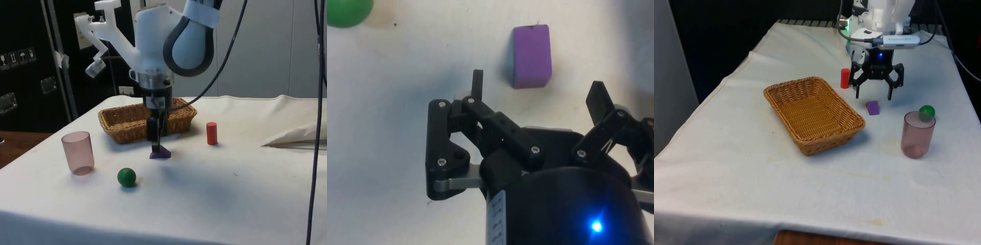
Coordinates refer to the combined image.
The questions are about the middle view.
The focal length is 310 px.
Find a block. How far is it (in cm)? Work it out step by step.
Pixel: (531, 56)
Opposite edges: (532, 26), (532, 87)
Apparent span = 87 - 26 = 61 px
Real span ~ 5.2 cm
Depth = focal length * real span / apparent span = 310 * 5.2 / 61 = 26.4 cm
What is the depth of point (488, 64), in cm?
27.1
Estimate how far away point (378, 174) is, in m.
0.347
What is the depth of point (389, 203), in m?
0.377
